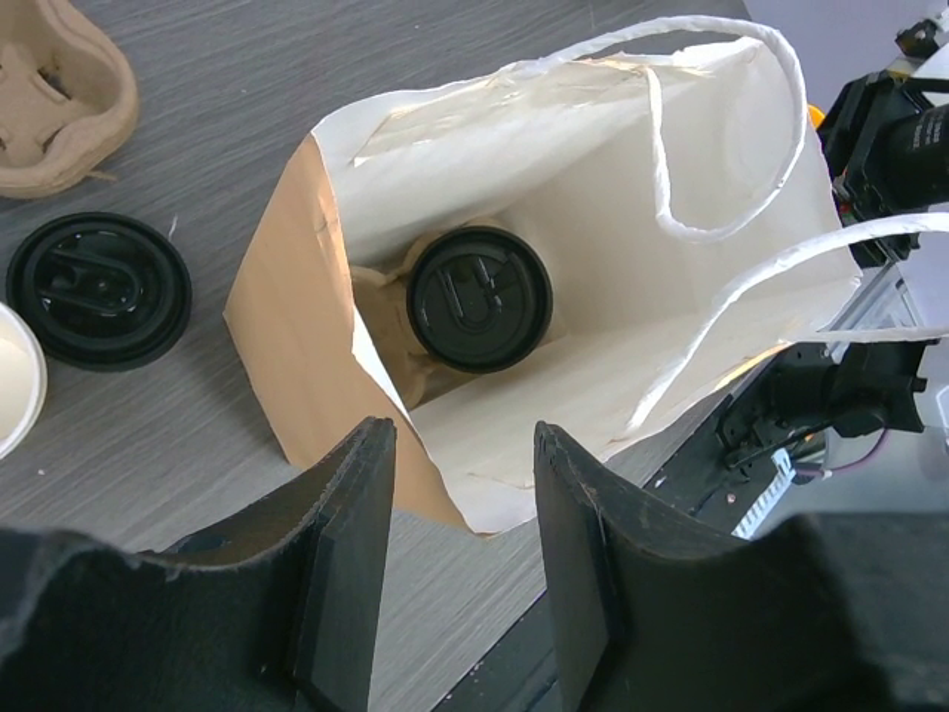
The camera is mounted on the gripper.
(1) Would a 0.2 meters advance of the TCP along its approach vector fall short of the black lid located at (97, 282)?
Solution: No.
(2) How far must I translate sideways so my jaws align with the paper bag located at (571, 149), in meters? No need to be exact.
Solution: Right by 0.06 meters.
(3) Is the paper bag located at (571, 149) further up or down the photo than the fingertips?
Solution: Up.
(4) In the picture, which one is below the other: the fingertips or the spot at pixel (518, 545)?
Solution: The spot at pixel (518, 545).
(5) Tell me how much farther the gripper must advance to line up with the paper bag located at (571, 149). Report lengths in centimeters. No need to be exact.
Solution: 20 centimeters.
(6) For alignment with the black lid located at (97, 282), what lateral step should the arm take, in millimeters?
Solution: Left by 202 millimeters.
